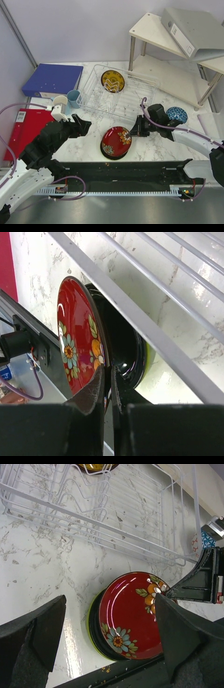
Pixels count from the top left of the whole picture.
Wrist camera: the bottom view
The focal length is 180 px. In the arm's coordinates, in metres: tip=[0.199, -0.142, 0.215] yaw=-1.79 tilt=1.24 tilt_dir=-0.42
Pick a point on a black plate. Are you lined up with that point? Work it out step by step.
Black plate: pixel (96, 631)
Going straight down, the gripper lands at: (51, 618)
Gap right in the image ≈ 0.075 m
Gap up in the image ≈ -0.022 m
Image right, in the arm's axes = (cos(yaw), sin(yaw)) = (cos(-1.79), sin(-1.79)) = (-0.217, -0.976)
Image up, in the arm's axes = (-sin(yaw), cos(yaw)) = (0.976, -0.217)
Move = gap right × image right + gap up × image up = 0.075 × (-0.217, -0.976) + (-0.022) × (0.976, -0.217) = (-0.038, -0.068) m
New position = tip + move = (0.199, -0.142) + (-0.038, -0.068) = (0.161, -0.210) m
Distance to move = √((-0.038)² + (-0.068)²) = 0.078 m
Lined up (within 0.02 m)? 0.078 ≥ 0.02, so no
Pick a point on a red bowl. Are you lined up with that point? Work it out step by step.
Red bowl: pixel (130, 615)
Going straight down, the gripper lands at: (51, 618)
Gap right in the image ≈ 0.132 m
Gap up in the image ≈ 0.007 m
Image right, in the arm's axes = (cos(yaw), sin(yaw)) = (cos(-1.79), sin(-1.79)) = (-0.217, -0.976)
Image up, in the arm's axes = (-sin(yaw), cos(yaw)) = (0.976, -0.217)
Move = gap right × image right + gap up × image up = 0.132 × (-0.217, -0.976) + 0.007 × (0.976, -0.217) = (-0.022, -0.130) m
New position = tip + move = (0.199, -0.142) + (-0.022, -0.130) = (0.177, -0.272) m
Distance to move = √((-0.022)² + (-0.130)²) = 0.132 m
Lined up (within 0.02 m)? 0.132 ≥ 0.02, so no
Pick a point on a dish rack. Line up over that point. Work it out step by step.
Dish rack: pixel (100, 525)
Going straight down, the gripper lands at: (51, 618)
Gap right in the image ≈ 0.038 m
Gap up in the image ≈ 0.138 m
Image right, in the arm's axes = (cos(yaw), sin(yaw)) = (cos(-1.79), sin(-1.79)) = (-0.217, -0.976)
Image up, in the arm's axes = (-sin(yaw), cos(yaw)) = (0.976, -0.217)
Move = gap right × image right + gap up × image up = 0.038 × (-0.217, -0.976) + 0.138 × (0.976, -0.217) = (0.126, -0.067) m
New position = tip + move = (0.199, -0.142) + (0.126, -0.067) = (0.325, -0.209) m
Distance to move = √(0.126² + (-0.067)²) = 0.143 m
Lined up before moving (within 0.02 m)? 0.143 ≥ 0.02, so no
